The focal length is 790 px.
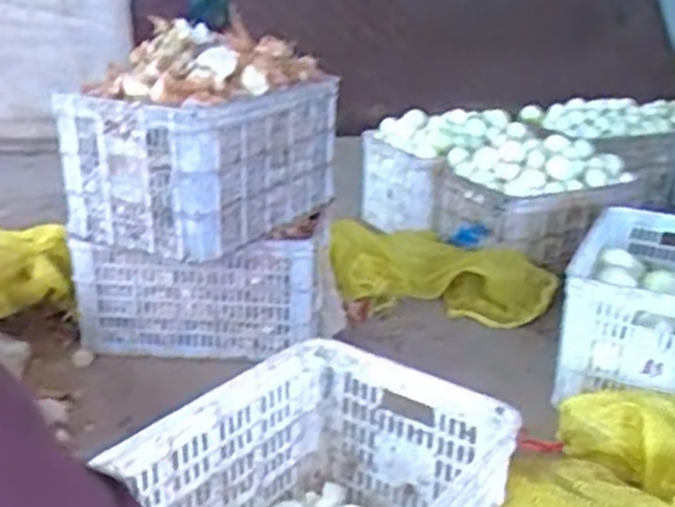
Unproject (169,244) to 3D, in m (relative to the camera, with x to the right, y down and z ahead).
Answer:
(-0.311, -0.017, 1.488)

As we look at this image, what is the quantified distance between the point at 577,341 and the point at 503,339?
0.332 meters

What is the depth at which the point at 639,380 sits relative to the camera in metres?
1.380

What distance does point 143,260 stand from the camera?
162.5 centimetres

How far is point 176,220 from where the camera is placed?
1465 millimetres

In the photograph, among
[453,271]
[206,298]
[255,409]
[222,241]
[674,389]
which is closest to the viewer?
[255,409]

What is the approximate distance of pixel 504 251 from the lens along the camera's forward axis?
186.4 centimetres

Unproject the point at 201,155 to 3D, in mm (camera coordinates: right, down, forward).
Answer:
(-242, -174, 1433)

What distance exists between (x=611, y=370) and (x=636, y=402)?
0.716 ft

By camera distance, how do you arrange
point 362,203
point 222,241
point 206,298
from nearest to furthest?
point 222,241 < point 206,298 < point 362,203

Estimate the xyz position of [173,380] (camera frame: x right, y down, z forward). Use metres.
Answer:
(-0.364, 0.282, 1.793)

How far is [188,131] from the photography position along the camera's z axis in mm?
1389

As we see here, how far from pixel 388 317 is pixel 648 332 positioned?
0.666 metres

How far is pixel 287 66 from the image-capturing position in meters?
1.756

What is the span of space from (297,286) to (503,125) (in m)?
0.943

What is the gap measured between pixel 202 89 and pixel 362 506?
796 millimetres

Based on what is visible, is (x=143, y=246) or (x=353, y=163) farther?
(x=353, y=163)

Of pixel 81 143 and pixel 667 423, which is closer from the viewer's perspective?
pixel 667 423

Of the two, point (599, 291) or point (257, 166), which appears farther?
point (257, 166)

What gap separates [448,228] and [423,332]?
1.461 ft

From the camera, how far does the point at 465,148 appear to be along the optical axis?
7.325ft

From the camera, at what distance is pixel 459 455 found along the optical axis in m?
1.080

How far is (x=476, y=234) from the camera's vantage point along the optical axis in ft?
6.609
